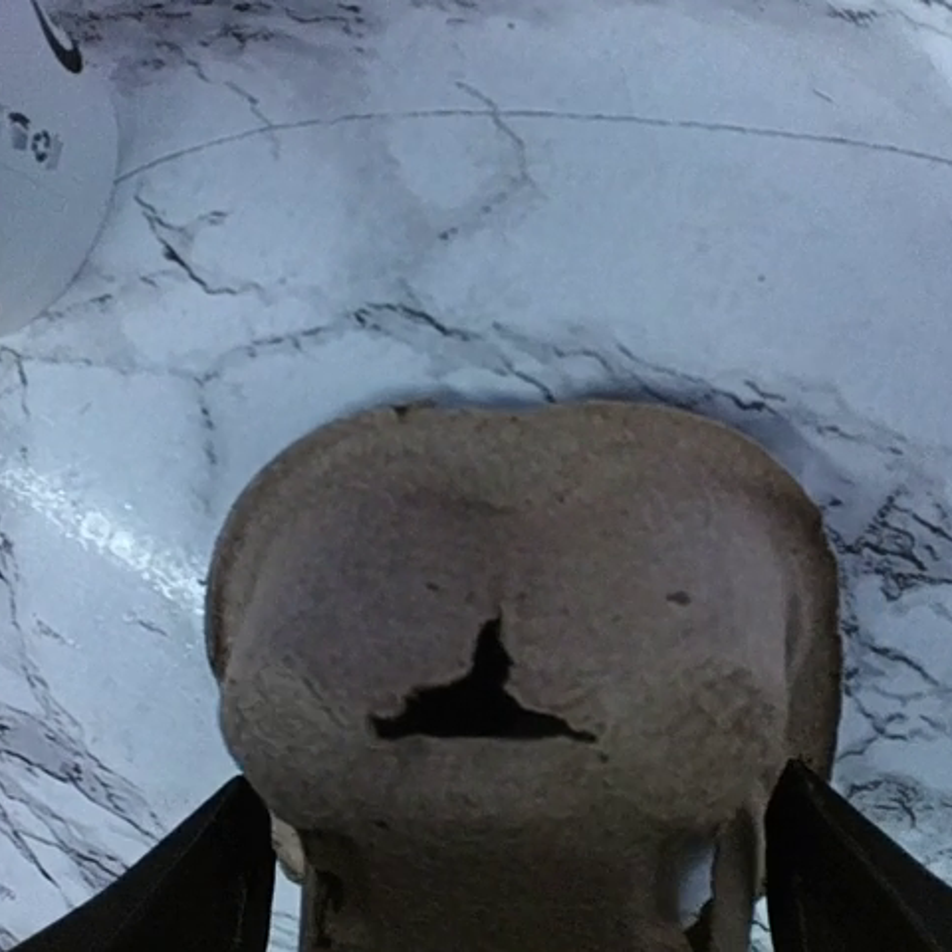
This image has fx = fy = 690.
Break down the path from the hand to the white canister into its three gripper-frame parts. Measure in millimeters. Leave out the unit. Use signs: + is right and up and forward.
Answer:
-68, 98, 18
